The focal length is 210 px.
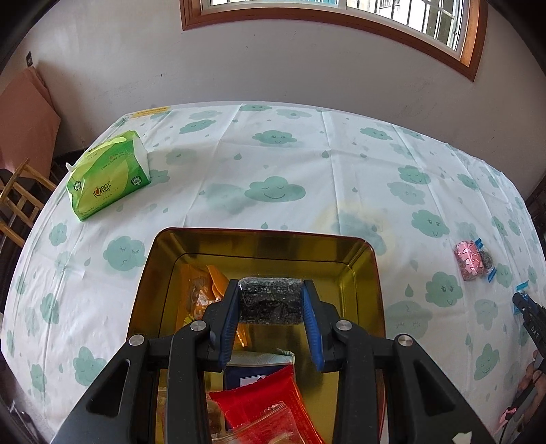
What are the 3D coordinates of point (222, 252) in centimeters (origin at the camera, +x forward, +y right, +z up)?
(18.9, -4.5, -1.9)

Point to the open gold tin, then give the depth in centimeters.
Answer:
[259,239], 16.4 centimeters

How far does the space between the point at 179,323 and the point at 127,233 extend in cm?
13.4

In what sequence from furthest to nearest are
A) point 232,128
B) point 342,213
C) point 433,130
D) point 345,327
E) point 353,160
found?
1. point 433,130
2. point 232,128
3. point 353,160
4. point 342,213
5. point 345,327

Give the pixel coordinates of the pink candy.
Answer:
(467, 261)

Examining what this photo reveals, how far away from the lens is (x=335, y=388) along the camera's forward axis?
0.443 ft

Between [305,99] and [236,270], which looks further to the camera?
[305,99]

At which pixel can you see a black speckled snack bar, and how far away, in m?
[270,300], 0.115 m

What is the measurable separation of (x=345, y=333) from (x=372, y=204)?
210 millimetres

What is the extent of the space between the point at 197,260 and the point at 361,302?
155mm

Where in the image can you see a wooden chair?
(17, 202)

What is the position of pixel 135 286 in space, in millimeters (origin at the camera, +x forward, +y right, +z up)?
(179, -141, -56)

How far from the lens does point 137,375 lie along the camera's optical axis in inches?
1.74

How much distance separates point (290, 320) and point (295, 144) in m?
0.265

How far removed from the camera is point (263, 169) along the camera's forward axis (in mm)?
269

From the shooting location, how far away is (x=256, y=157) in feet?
0.929

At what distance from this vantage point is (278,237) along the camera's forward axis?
15.8 cm

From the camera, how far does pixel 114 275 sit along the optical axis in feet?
0.604

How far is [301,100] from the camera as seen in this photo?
3.000ft

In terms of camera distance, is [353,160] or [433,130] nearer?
[353,160]

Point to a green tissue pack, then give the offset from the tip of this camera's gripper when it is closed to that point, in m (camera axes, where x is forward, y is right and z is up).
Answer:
(108, 178), offset (0.082, -0.218, 0.107)

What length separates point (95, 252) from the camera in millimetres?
198
